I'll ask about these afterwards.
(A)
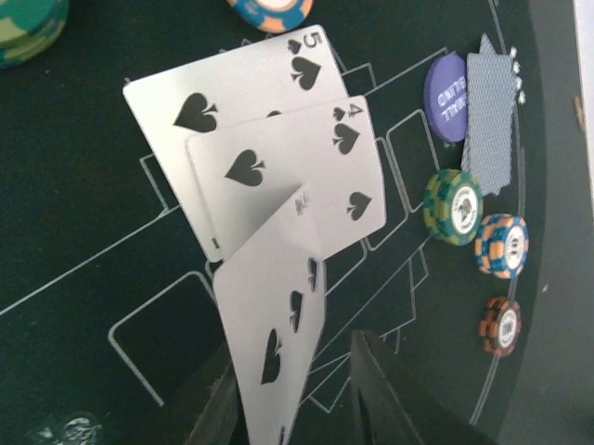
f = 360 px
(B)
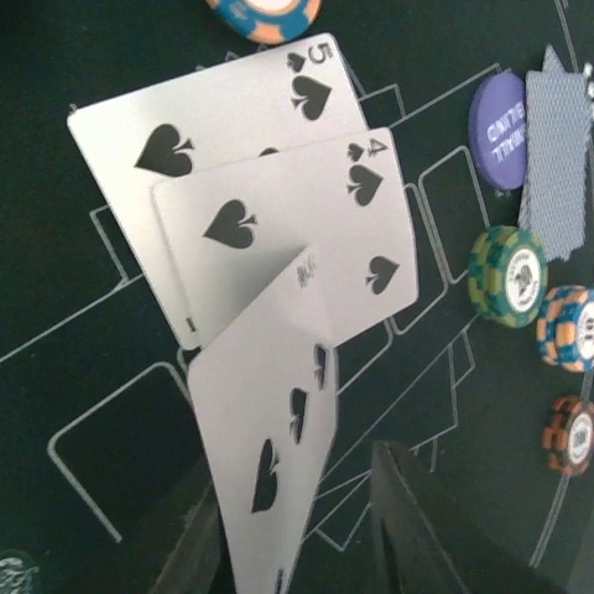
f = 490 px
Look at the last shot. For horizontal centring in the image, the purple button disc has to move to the left.
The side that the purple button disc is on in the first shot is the right.
